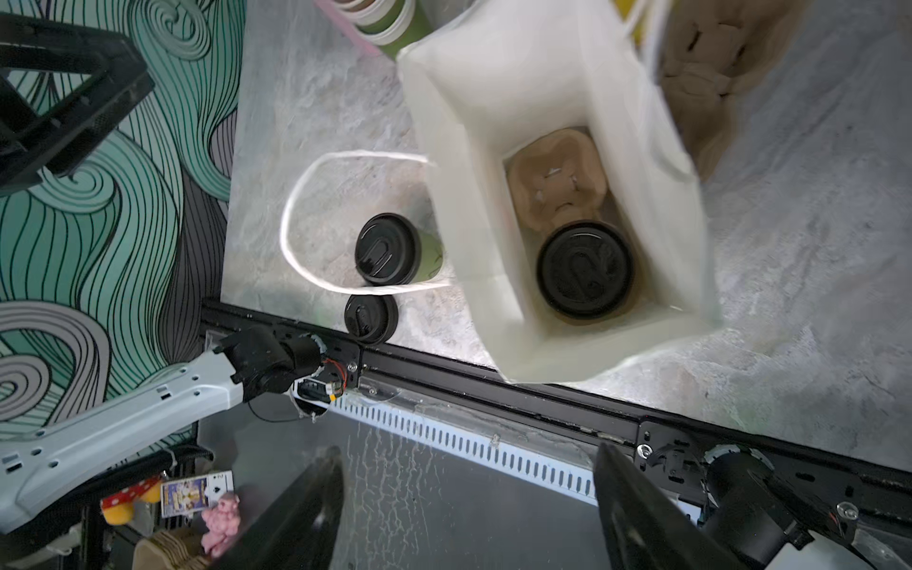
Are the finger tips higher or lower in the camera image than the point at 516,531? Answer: Higher.
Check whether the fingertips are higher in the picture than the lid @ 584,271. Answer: No.
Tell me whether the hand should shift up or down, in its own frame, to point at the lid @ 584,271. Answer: Down.
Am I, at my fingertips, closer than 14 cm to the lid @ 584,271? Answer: No.
